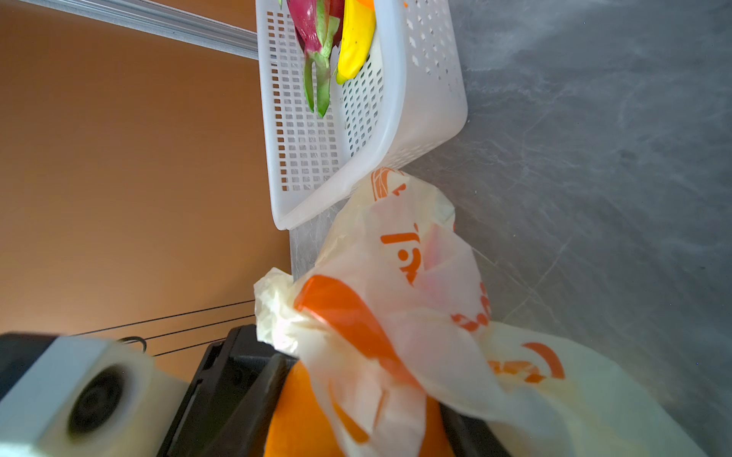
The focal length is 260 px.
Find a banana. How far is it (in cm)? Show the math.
Location: (359, 16)
Endpoints: (341, 40), (371, 44)
Size in pixels = √((371 - 341)² + (44 - 40)²) = 30 px
True size ≈ 3.2 cm
Depth = focal length × true size / size in pixels = 260 × 3.2 / 30 = 27.7 cm
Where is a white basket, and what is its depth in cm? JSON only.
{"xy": [397, 110], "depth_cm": 11.3}
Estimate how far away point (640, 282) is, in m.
0.124
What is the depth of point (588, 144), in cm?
13.8
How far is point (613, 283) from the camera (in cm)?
13.2
